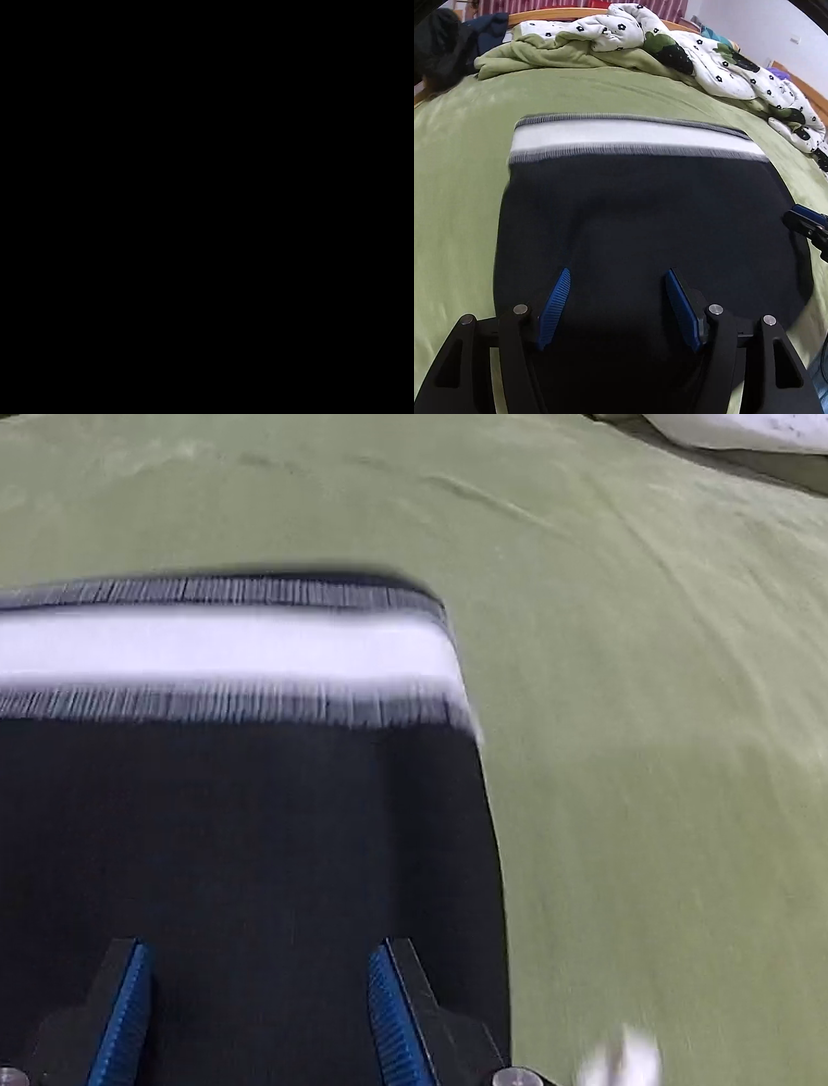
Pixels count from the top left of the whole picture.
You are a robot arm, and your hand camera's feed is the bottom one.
Q1. How much distance lies between the point at 709,627 and the bed near 737,811, point to point? No need to be exact.
A1. 124 millimeters.

Q2. Is the bed near 737,811 or is the point at 490,645 the farther one from the camera?
A2. The point at 490,645.

Q3. The point at 243,667 is how far from the camera? No need to be exact.
A3. 170 millimeters.

Q4. I'm trying to tell which is farther from the camera, the point at 290,704 or the point at 709,627.
A4. The point at 709,627.

Q5. Which one is more in the foreground, the point at 709,826 or the point at 390,596?
A5. The point at 390,596.

Q6. What's the range from the camera to the point at 253,638? No need to be exact.
A6. 176 millimeters.

Q7. How long would a straight line from the point at 709,826 to the point at 253,638 be? No need to be exact.
A7. 165 millimeters.

